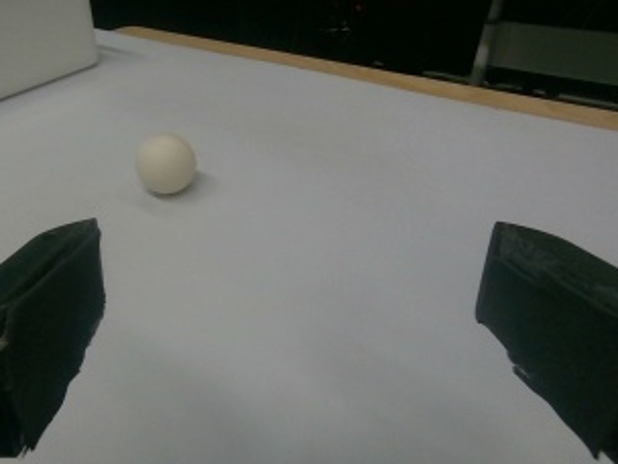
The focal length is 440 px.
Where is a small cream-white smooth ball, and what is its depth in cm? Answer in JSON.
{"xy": [165, 163], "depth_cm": 28.1}
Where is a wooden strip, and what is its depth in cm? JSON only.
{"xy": [602, 119], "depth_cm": 38.4}
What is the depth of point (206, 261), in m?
0.26
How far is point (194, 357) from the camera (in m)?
0.20
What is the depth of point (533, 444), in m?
0.17
